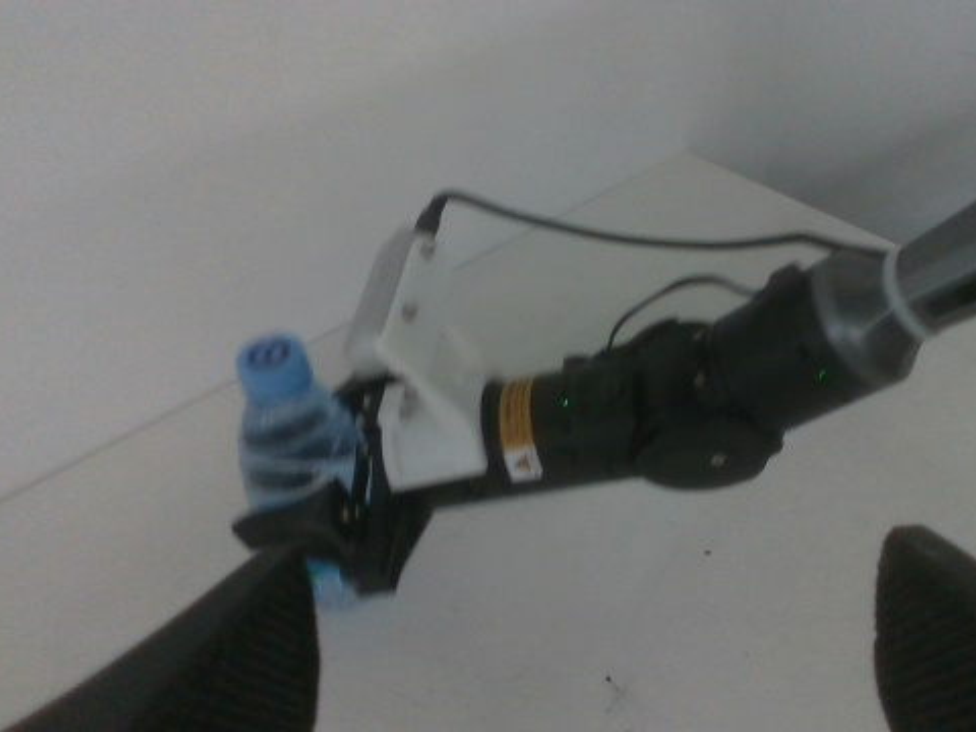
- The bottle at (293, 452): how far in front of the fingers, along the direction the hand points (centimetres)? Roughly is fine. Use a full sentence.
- The axial distance from the jaws to the bottle at (293, 452) is 28 centimetres.
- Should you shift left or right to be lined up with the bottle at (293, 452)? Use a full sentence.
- Relative to the end effector, the bottle at (293, 452) falls on the left.
